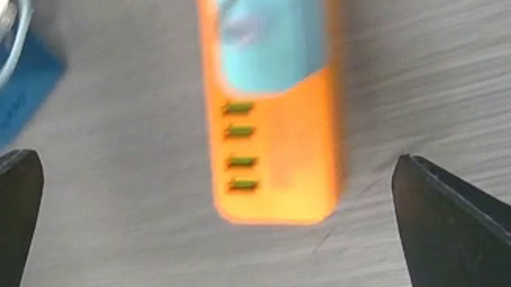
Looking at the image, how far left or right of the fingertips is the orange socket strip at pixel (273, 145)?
Around 2.2 cm right.

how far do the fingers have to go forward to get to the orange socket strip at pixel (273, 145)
I'd say 5.8 cm.

